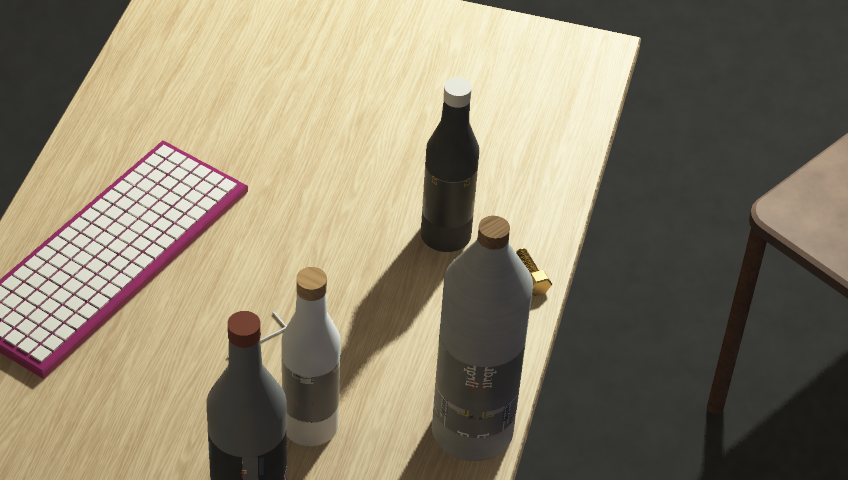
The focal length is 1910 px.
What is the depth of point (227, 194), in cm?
224.9
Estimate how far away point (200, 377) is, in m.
2.07
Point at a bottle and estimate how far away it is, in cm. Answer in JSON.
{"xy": [311, 364], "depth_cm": 192.0}
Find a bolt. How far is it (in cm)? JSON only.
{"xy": [538, 275], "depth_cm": 216.8}
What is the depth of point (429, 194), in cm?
216.8
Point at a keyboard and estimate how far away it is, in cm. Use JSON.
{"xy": [108, 254], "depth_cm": 216.9}
